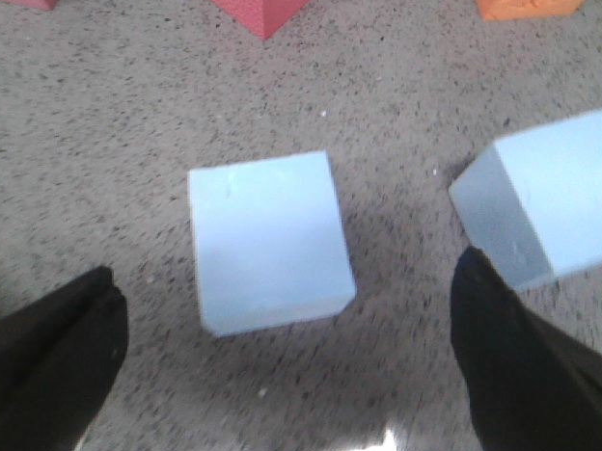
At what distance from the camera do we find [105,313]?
8.8 cm

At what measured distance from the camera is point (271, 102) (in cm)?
27.2

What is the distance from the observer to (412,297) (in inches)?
9.47

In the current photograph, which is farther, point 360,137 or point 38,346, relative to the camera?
point 360,137

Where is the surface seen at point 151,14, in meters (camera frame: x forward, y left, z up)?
(0.289, 0.092, 0.130)

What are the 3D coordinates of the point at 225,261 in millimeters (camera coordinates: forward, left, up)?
(182, 29, -14)

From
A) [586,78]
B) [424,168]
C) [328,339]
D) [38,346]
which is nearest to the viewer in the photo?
[38,346]

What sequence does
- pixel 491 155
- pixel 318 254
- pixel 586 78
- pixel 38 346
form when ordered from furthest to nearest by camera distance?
pixel 586 78 > pixel 491 155 > pixel 318 254 > pixel 38 346

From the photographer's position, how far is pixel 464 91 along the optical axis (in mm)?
279

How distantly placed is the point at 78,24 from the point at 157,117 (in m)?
0.084

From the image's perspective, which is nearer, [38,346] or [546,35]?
[38,346]

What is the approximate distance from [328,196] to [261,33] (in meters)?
0.140

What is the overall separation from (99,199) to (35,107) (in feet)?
0.231

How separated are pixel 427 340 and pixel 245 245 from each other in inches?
4.27

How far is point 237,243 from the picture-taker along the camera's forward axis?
18.5 centimetres

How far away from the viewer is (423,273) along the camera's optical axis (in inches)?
9.62

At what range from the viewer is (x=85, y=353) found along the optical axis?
8.2 centimetres

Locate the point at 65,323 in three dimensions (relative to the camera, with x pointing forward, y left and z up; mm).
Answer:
(80, 39, -16)

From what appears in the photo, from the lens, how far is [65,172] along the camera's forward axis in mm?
254

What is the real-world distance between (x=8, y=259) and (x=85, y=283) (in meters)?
0.185

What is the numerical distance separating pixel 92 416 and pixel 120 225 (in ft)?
0.574

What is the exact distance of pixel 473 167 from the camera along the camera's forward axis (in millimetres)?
225

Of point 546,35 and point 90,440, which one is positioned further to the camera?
point 546,35
